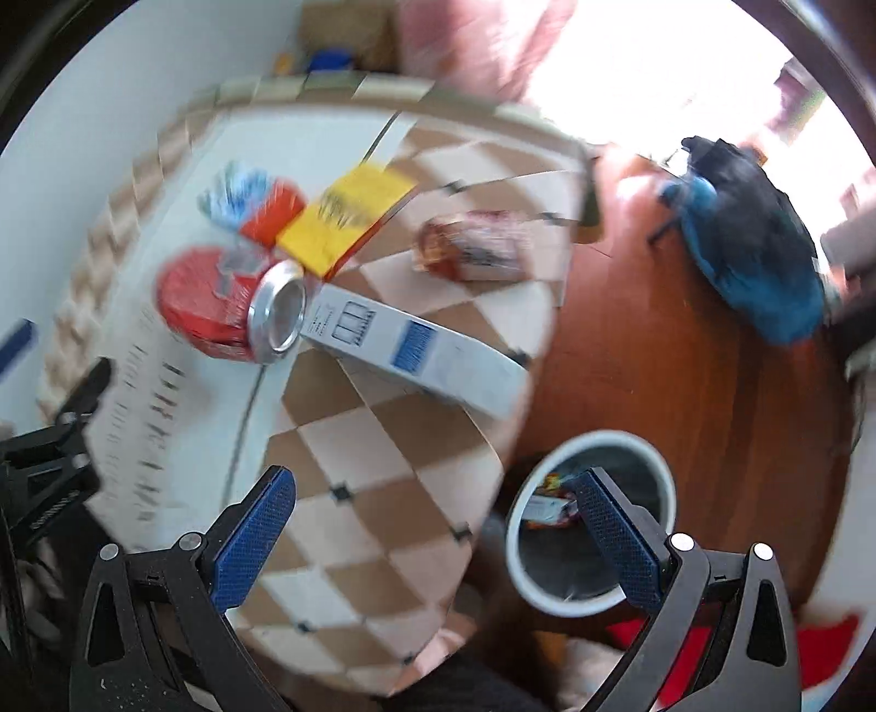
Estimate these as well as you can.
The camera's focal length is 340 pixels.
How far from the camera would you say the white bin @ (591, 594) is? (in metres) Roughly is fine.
about 0.34 metres
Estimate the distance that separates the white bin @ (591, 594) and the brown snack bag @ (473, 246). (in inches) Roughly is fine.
about 17 inches
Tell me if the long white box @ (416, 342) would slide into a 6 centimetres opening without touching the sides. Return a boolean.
true
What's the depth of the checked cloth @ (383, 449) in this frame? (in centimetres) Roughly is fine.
about 20 centimetres
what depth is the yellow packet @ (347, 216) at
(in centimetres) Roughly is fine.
about 22 centimetres
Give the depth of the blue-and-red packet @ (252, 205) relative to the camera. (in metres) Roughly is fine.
about 0.20 metres
